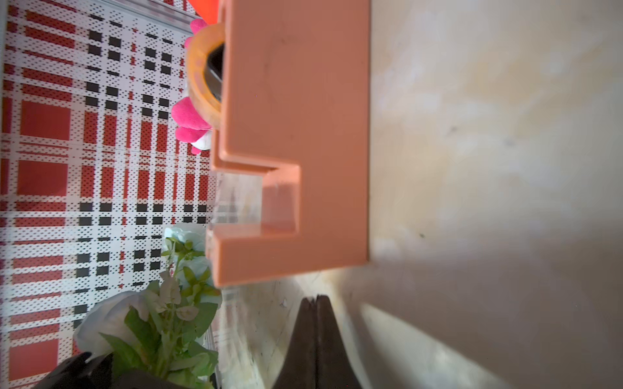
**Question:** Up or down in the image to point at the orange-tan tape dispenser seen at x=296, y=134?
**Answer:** up

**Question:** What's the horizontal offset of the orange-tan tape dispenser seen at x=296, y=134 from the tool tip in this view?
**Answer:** left by 0.006 meters

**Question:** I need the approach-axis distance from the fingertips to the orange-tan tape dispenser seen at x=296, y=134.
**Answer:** 0.010 meters

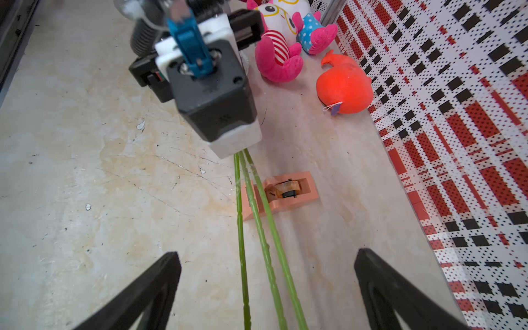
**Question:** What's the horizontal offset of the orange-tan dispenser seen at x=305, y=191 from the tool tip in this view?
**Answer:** right by 0.062 meters

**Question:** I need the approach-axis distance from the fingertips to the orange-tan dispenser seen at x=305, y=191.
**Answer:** 0.186 meters

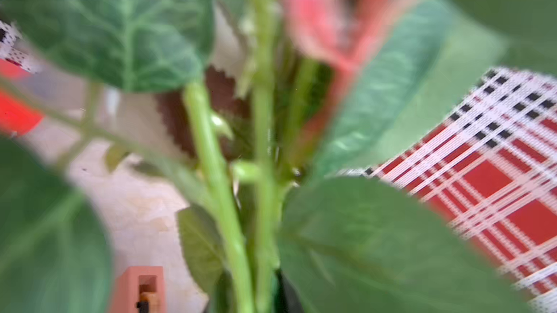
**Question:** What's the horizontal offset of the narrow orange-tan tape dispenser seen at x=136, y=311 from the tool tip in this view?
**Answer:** left by 0.129 meters

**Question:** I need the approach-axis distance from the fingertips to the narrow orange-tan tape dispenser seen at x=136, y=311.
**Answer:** 0.089 meters

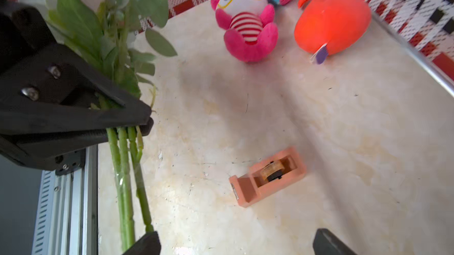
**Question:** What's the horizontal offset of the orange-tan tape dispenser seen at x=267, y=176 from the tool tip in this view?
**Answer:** right by 0.048 meters

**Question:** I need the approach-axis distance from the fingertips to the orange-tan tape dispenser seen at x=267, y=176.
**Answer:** 0.157 meters

